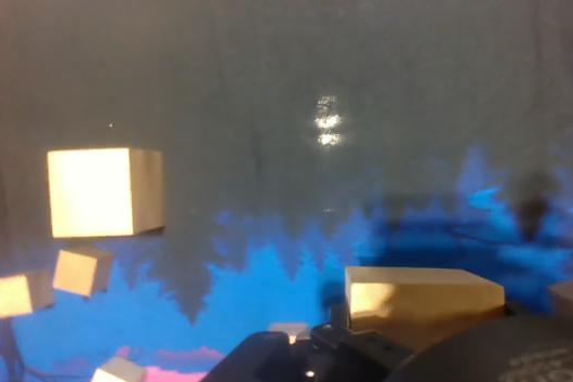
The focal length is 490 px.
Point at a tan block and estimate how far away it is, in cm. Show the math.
Location: (84, 263)
Edge pixels: (77, 294), (88, 247)
Size in the image = √((88 - 77)² + (294 - 247)²) = 48 px
True size ≈ 3.6 cm
Distance = focal length × true size / size in the image = 490 × 3.6 / 48 = 36.8 cm
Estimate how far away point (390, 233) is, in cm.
39.9
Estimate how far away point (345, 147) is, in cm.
39.4
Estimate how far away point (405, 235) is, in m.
0.399
